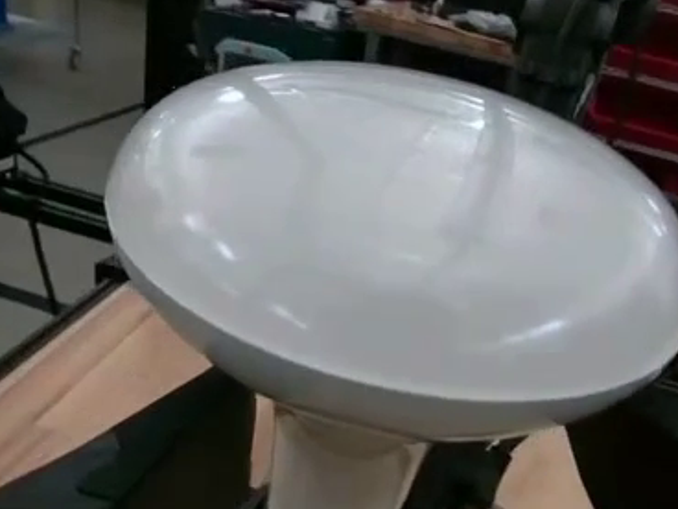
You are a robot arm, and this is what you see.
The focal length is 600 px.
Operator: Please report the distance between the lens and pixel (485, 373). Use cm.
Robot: 7.0
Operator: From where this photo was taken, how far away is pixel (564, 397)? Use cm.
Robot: 7.0
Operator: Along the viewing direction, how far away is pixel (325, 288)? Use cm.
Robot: 7.4
